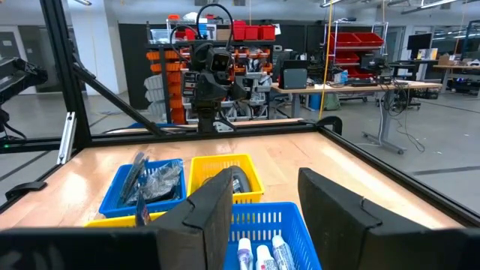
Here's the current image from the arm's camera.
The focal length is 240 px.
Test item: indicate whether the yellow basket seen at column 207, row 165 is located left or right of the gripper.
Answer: left
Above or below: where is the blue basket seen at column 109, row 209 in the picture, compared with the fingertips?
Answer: below
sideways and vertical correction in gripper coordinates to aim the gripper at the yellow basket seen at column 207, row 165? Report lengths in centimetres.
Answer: left 7.9 centimetres and down 16.5 centimetres
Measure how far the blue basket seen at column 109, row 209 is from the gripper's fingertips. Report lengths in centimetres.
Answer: 31.4 centimetres
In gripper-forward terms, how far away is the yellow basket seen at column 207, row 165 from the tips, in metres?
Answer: 0.335 metres
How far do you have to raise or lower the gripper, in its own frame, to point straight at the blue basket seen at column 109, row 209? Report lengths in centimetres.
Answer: down 15.9 centimetres
